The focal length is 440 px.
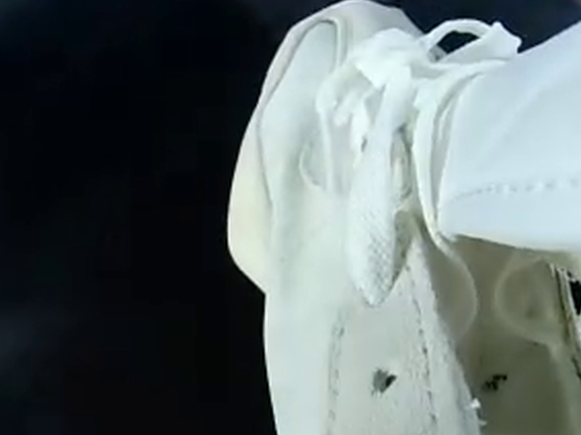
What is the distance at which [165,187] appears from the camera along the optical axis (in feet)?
0.825

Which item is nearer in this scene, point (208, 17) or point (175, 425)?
point (175, 425)

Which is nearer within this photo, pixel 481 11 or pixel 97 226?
pixel 97 226

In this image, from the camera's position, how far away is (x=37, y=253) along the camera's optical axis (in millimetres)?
244

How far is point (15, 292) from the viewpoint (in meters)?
0.235

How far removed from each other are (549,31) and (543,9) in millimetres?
31

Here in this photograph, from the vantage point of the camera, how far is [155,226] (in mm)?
243

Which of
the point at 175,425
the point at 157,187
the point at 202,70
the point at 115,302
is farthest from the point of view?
the point at 202,70

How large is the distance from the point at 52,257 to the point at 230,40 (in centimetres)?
18.8

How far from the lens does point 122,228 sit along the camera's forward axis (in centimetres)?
24.4

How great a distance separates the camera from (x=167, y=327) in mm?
221

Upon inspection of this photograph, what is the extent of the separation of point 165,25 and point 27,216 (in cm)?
17.1

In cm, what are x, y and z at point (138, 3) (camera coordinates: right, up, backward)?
(-12.8, 18.7, -32.2)

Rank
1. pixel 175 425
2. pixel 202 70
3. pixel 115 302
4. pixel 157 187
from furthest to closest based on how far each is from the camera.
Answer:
pixel 202 70 → pixel 157 187 → pixel 115 302 → pixel 175 425

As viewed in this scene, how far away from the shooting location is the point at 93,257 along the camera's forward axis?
0.239 m

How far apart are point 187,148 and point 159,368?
13.0 centimetres

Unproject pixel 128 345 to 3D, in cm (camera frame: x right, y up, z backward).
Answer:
(-9.0, -6.6, -21.9)

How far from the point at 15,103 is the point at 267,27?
0.205 metres

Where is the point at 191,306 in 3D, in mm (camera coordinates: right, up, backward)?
(-53, -46, -224)

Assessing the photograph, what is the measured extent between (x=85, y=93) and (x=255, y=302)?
0.203m

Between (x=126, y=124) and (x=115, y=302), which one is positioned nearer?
(x=115, y=302)

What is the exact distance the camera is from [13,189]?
0.263 meters

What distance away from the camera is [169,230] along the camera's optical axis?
0.791 ft
